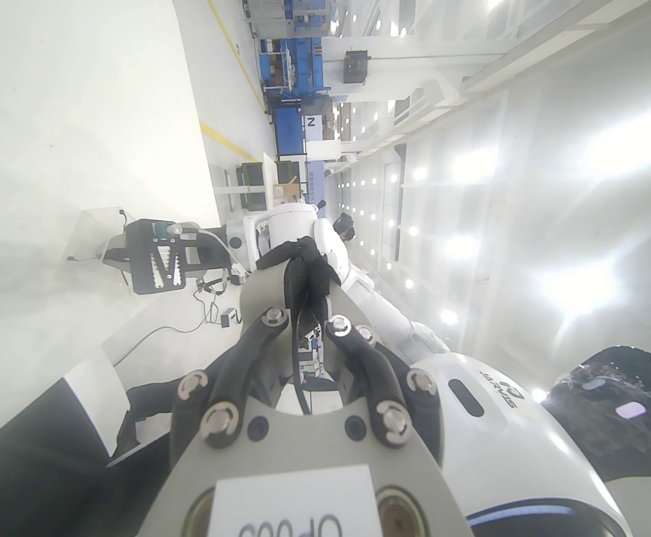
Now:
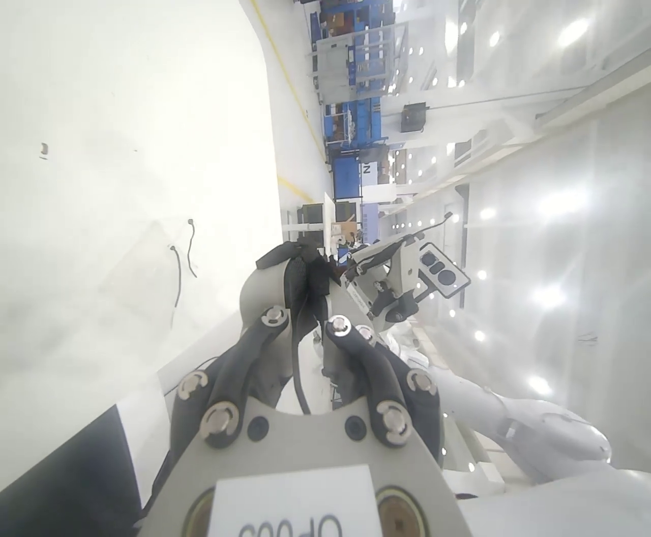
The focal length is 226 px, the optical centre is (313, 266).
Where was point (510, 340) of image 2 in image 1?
[431, 285]
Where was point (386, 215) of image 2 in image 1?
[331, 174]
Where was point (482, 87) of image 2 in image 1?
[420, 41]
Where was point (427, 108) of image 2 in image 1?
[368, 57]
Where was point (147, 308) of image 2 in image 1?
[93, 286]
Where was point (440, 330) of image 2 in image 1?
[379, 281]
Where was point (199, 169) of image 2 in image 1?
[118, 150]
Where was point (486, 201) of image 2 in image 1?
[420, 161]
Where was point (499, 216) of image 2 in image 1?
[429, 176]
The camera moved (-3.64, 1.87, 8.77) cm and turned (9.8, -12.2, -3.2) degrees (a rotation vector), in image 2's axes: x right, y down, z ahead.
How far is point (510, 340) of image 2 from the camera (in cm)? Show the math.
Same point in image 1: (431, 285)
Lens distortion: small
With the camera's turn undone = (431, 285) rotated by (-9.8, 12.2, 3.2) degrees = (504, 341)
Shift in x = 504 - 510 = -6 px, too small to triangulate
Depth by eye ≈ 442.8 cm
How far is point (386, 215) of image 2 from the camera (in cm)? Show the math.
Same point in image 1: (331, 174)
Lens distortion: small
With the camera's turn undone = (331, 174) rotated by (-9.8, 12.2, 3.2) degrees = (383, 216)
Shift in x = 383 - 386 = -3 px, too small to triangulate
Depth by eye ≈ 657.8 cm
